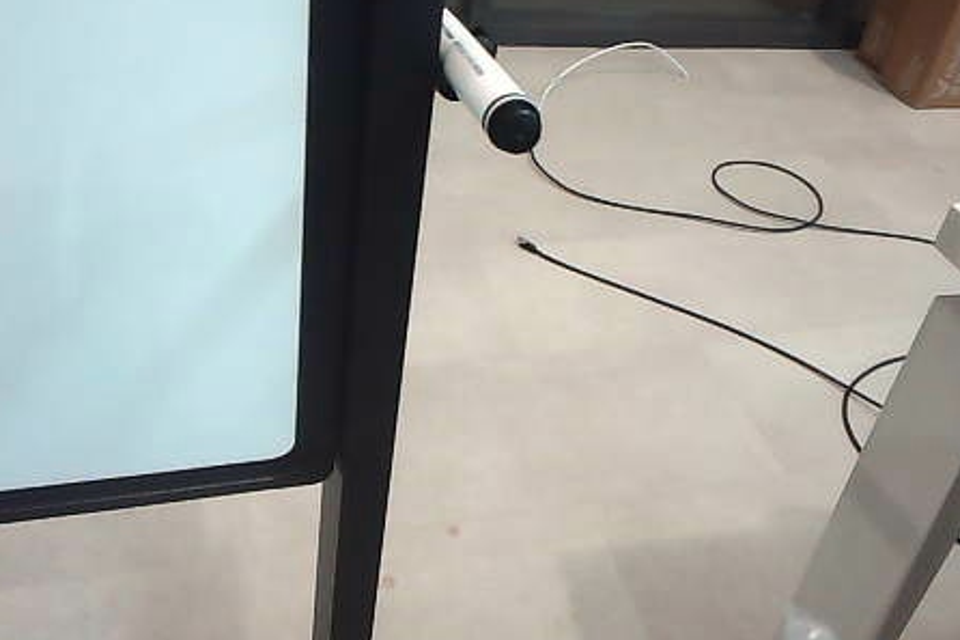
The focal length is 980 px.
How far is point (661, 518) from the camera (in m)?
1.278
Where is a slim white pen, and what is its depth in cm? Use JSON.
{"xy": [487, 89], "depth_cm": 26.5}
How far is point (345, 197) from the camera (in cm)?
31.7
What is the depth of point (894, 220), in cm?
209.1
